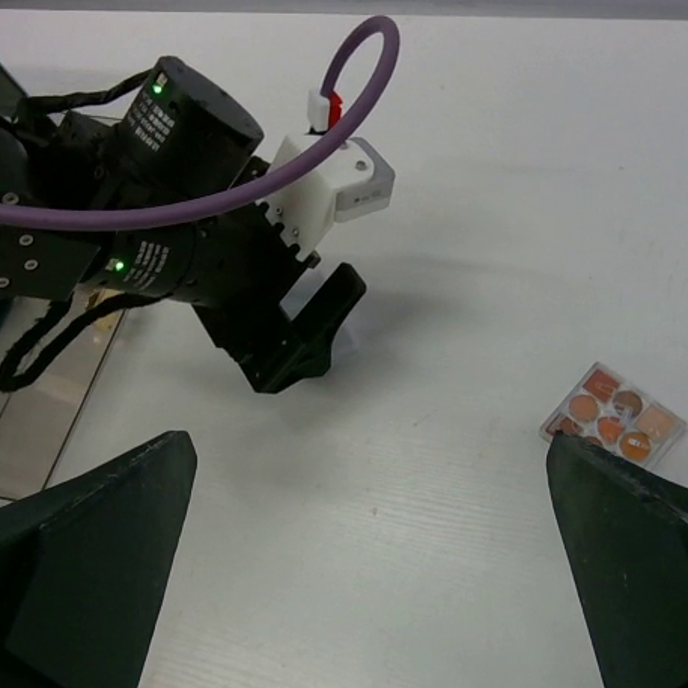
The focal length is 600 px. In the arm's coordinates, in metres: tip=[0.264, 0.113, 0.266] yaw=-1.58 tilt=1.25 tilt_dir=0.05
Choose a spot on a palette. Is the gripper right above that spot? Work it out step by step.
Palette: at (607, 413)
Where the gripper would land: (449, 542)
Gap right in the picture ≈ 0.110 m
Gap up in the picture ≈ 0.081 m
Picture right, in the arm's axes = (cos(yaw), sin(yaw)) = (cos(-1.58), sin(-1.58)) = (-0.009, -1.000)
Picture up, in the arm's axes = (-sin(yaw), cos(yaw)) = (1.000, -0.009)
Move = gap right · picture right + gap up · picture up = 0.110 · (-0.009, -1.000) + 0.081 · (1.000, -0.009) = (0.080, -0.111) m
Goal = tip + move = (0.264, 0.113) + (0.080, -0.111) = (0.344, 0.002) m
Length of the move = √(0.080² + (-0.111)²) = 0.137 m
Lined up (within 0.02 m)? 0.137 ≥ 0.02, so no
